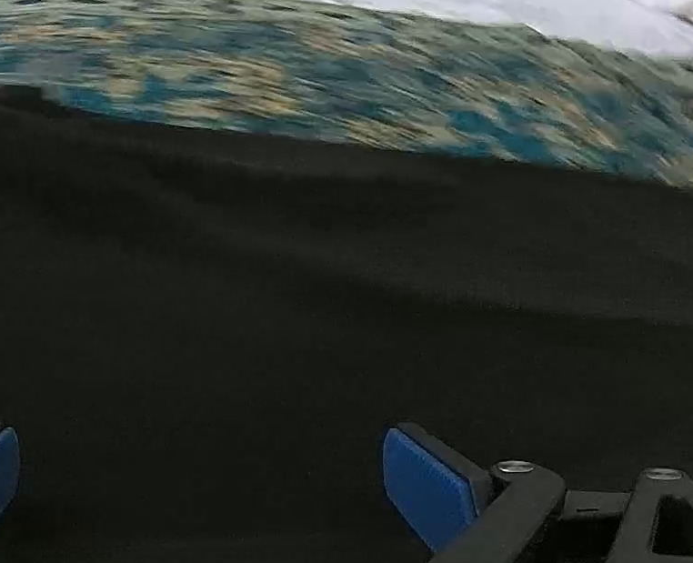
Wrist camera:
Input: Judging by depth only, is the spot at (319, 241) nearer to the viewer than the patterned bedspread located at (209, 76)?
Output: yes
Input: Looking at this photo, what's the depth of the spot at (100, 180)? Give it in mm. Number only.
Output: 259
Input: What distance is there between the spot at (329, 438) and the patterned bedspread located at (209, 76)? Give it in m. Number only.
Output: 0.289
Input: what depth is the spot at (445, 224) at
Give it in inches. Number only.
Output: 11.1
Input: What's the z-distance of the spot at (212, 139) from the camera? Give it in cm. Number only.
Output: 30.9
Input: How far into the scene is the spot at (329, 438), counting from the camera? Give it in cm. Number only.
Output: 18.3
